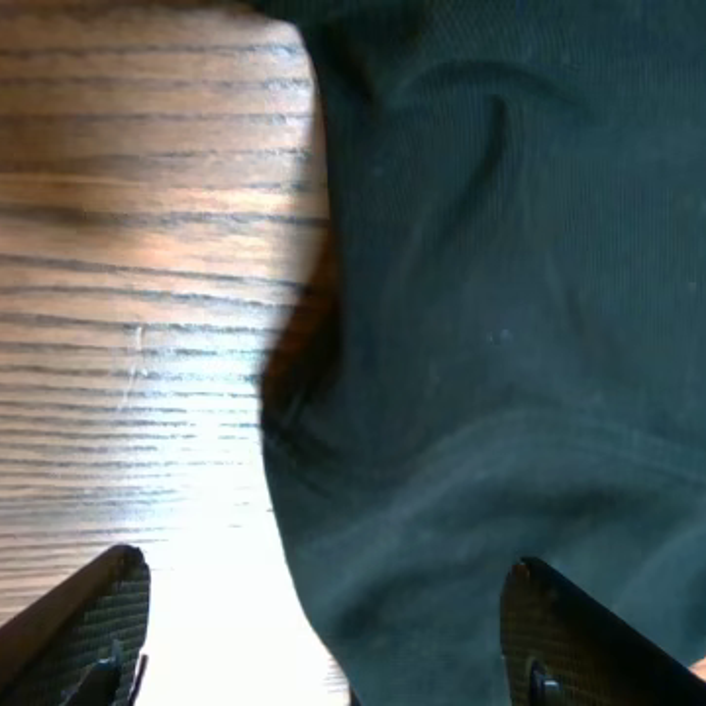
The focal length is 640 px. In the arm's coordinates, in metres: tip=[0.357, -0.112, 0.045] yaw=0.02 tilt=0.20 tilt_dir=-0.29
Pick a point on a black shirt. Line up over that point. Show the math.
Black shirt: pixel (642, 295)
Spot straight below the gripper: (280, 386)
Offset right in the picture: about 0.082 m
Offset up in the picture: about 0.018 m
Picture right, in the arm's axes = (cos(yaw), sin(yaw)) = (cos(0.02), sin(0.02)) = (1.000, 0.020)
Picture up, in the arm's axes = (-sin(yaw), cos(yaw)) = (-0.020, 1.000)
Move = offset right * picture right + offset up * picture up = 0.082 * (1.000, 0.020) + 0.018 * (-0.020, 1.000) = (0.082, 0.020) m
Goal = tip + move = (0.357, -0.112) + (0.082, 0.020) = (0.439, -0.092) m
Length of the move = sqrt(0.082^2 + 0.020^2) = 0.084 m
Already lined up (within 0.02 m)? 0.084 >= 0.02, so no
